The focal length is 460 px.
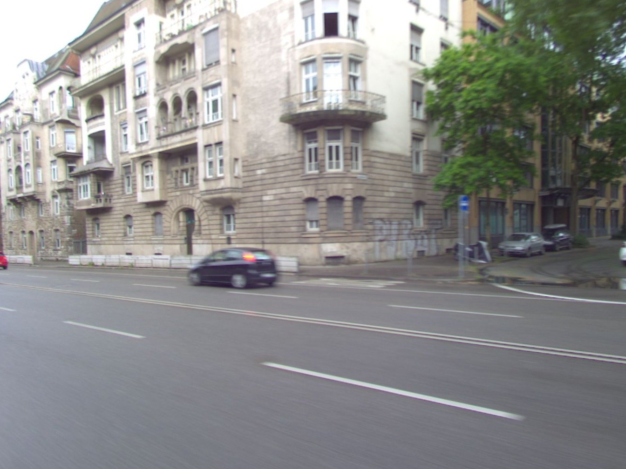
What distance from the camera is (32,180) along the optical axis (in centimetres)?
4680

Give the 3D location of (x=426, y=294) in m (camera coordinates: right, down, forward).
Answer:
(3.31, 1.70, 13.58)

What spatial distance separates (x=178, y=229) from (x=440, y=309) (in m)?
26.0

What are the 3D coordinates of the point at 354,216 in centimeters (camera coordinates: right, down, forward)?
(221, -94, 2496)

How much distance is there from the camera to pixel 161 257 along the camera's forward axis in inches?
1331

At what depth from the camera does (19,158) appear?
48967 mm

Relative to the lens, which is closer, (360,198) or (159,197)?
(360,198)

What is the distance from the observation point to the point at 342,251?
2427 centimetres

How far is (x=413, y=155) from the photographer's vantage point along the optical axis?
94.6 feet

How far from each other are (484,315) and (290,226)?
16.9 m

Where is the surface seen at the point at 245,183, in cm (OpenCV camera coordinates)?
(-403, -296, 2784)

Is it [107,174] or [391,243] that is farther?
[107,174]

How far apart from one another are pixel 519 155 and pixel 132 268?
25.3 meters

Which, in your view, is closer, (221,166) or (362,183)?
(362,183)

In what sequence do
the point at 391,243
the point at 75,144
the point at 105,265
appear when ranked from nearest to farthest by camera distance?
1. the point at 391,243
2. the point at 105,265
3. the point at 75,144

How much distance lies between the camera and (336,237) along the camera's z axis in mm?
24242

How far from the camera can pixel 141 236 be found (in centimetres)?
3546

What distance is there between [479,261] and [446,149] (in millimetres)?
6998

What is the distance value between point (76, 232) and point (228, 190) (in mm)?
25086

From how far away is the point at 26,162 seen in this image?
4777 centimetres

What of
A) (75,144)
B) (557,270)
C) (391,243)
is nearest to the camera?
(557,270)

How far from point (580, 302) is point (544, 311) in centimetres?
200

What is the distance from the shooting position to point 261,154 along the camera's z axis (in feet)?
88.5
